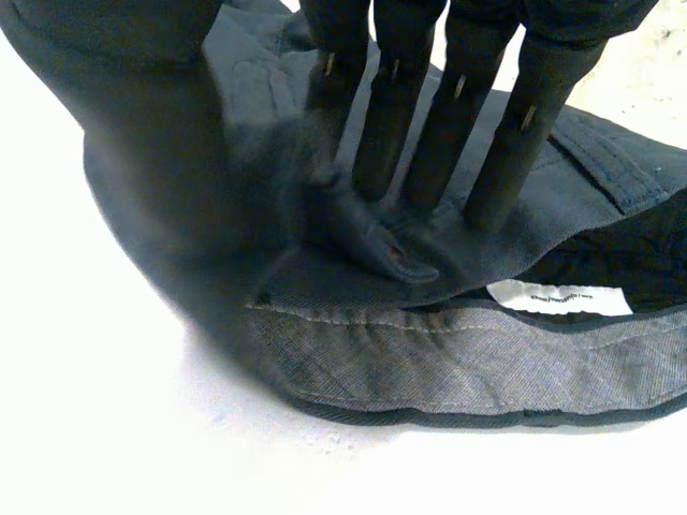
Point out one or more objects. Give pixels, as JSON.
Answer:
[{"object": "white label", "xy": [557, 297]}, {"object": "grey waistband", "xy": [483, 354]}]

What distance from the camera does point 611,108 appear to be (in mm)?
582

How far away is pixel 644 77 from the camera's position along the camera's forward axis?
1.810 feet

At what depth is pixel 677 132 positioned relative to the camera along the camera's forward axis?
549 millimetres

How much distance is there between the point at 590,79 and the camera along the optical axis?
0.58 meters

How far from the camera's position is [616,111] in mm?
579
